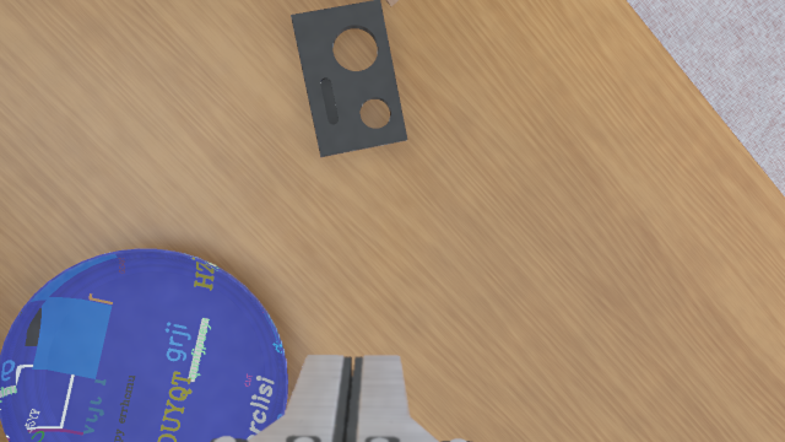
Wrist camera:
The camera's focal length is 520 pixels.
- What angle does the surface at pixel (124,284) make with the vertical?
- 90°
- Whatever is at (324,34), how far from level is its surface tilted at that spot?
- 0°
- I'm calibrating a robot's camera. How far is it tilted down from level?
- 83°
